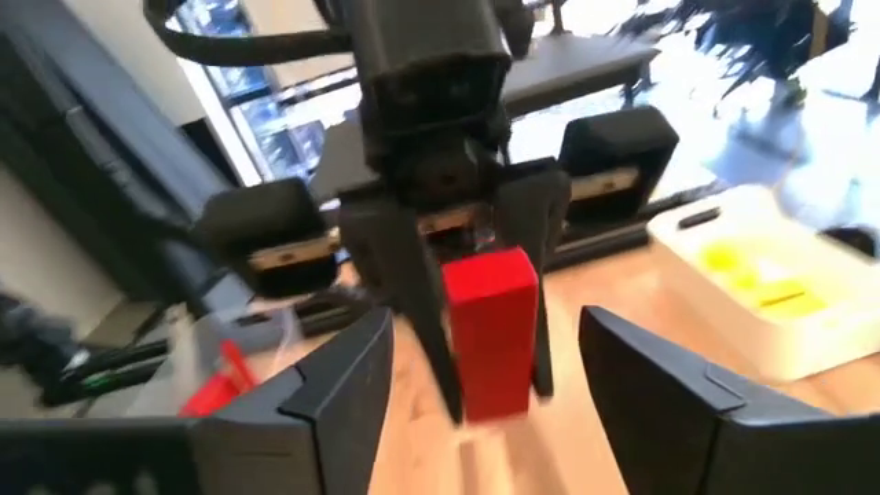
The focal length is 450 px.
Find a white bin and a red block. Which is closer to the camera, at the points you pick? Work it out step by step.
White bin: at (799, 345), depth: about 36.3 cm
Red block: at (490, 279), depth: about 12.0 cm
Depths: 12.0 < 36.3
Closer: red block
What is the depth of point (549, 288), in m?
0.587
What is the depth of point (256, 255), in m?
0.173
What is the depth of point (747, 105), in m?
2.951
